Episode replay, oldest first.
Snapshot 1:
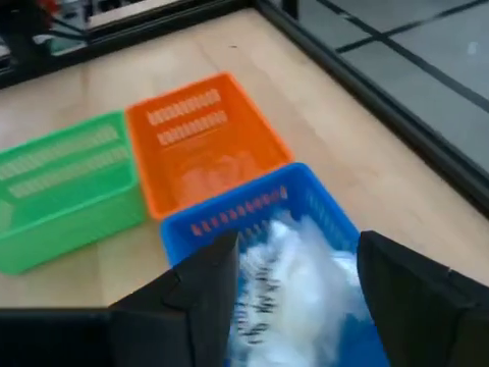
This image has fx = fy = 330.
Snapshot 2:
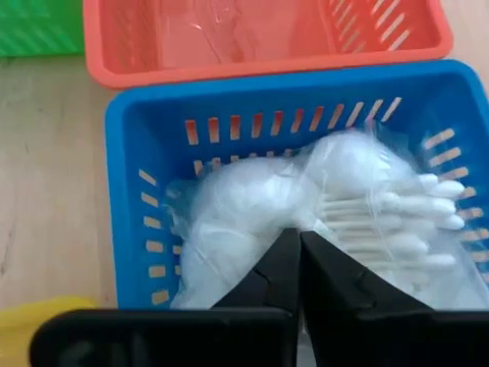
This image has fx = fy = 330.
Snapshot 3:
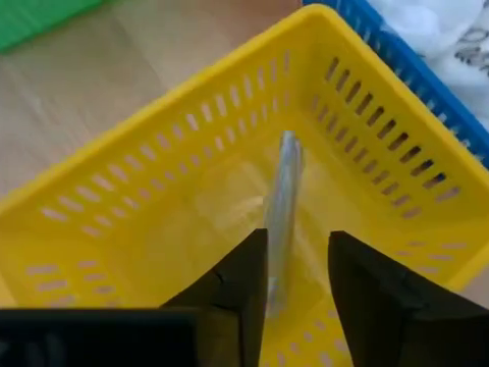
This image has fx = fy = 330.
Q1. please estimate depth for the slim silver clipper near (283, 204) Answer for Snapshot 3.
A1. 154 millimetres

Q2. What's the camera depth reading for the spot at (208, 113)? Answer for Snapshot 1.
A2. 357 millimetres

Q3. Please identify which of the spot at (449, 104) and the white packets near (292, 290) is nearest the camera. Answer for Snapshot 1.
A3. the white packets near (292, 290)

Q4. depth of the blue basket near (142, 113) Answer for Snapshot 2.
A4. 91 millimetres

